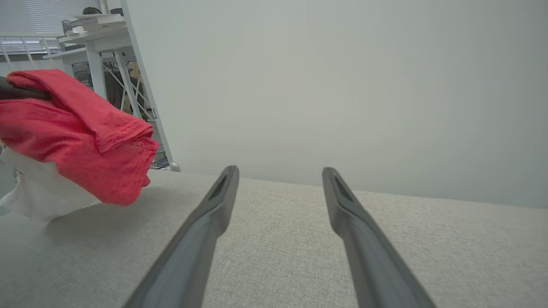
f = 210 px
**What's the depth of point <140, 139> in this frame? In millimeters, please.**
Approx. 286 mm

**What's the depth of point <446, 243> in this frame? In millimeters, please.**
Approx. 246 mm

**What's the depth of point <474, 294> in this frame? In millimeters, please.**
Approx. 187 mm

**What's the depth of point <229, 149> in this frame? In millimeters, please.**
Approx. 701 mm

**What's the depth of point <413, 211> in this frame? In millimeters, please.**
Approx. 311 mm

